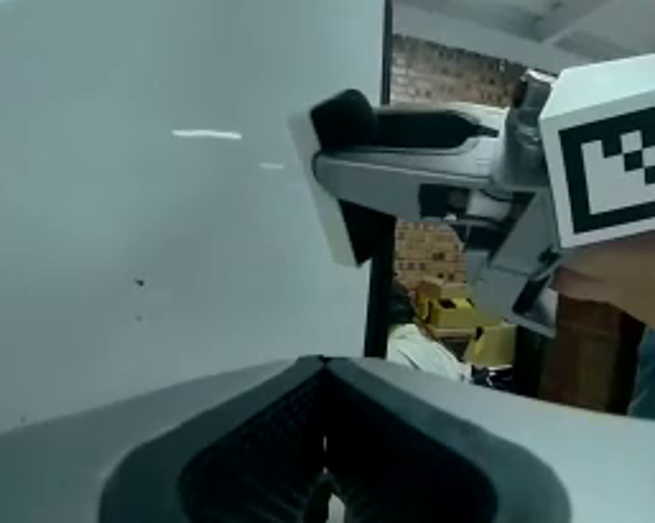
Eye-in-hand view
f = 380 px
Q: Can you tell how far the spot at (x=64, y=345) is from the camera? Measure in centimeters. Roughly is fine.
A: 27 cm
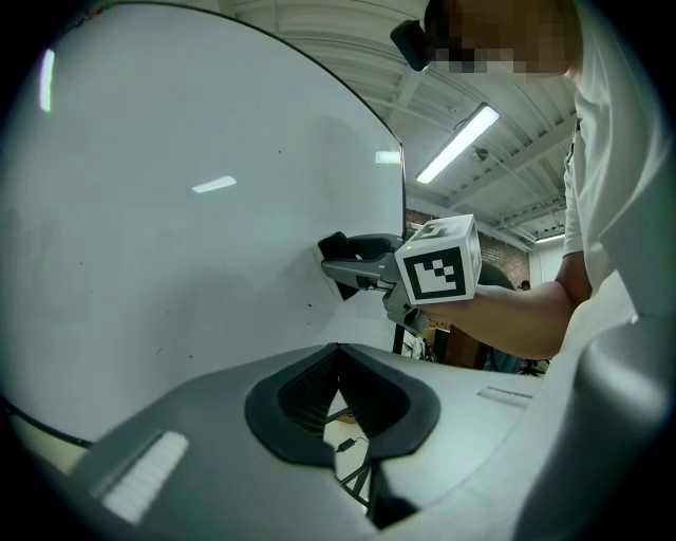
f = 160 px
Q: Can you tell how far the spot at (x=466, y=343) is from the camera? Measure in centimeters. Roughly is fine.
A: 137 cm
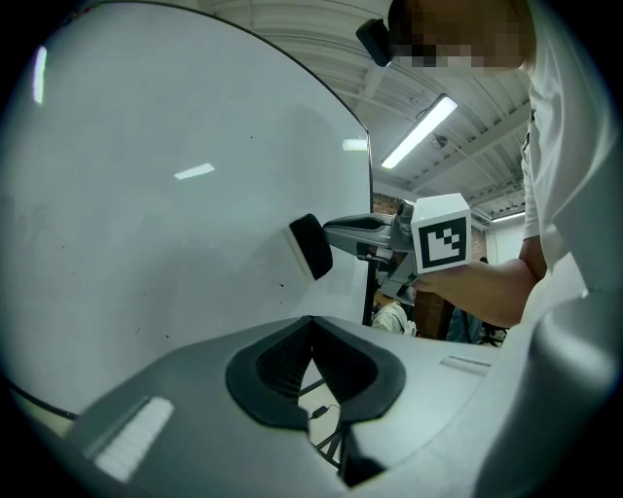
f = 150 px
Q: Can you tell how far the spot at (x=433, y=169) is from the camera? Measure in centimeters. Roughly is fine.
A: 204 cm
